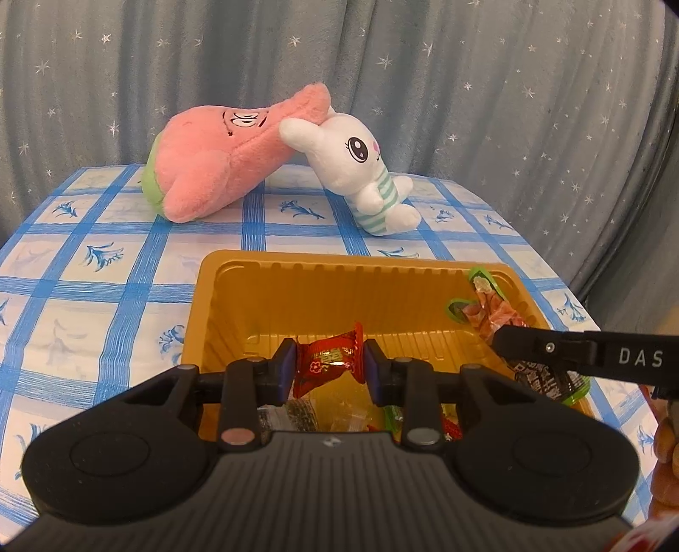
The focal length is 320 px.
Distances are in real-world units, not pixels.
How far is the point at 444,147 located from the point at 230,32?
20.12 inches

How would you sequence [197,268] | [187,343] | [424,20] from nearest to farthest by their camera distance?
[187,343] → [197,268] → [424,20]

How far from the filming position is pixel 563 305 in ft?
1.150

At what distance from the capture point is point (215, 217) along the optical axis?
371 millimetres

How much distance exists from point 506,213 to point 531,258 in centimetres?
38.7

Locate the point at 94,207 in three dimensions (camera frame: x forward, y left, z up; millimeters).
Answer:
(345, 330, 85)

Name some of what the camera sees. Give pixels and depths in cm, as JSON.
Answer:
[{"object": "checked tablecloth", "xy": [85, 271], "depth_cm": 25.7}, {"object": "yellow tray", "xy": [322, 271], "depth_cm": 22.9}, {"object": "red candy", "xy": [329, 356], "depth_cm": 14.5}]

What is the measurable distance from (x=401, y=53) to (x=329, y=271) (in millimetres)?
475

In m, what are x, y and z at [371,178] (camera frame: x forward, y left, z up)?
(0.342, -0.044, 0.101)

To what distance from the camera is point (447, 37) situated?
0.483 metres

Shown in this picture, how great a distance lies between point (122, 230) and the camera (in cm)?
31.9

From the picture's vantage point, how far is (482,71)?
531 millimetres

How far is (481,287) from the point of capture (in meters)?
0.190

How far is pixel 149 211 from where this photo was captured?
1.174 feet

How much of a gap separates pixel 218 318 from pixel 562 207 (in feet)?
3.521

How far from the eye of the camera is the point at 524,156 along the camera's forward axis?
64.5 centimetres

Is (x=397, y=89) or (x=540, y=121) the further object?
(x=540, y=121)

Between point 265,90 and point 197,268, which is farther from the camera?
point 265,90
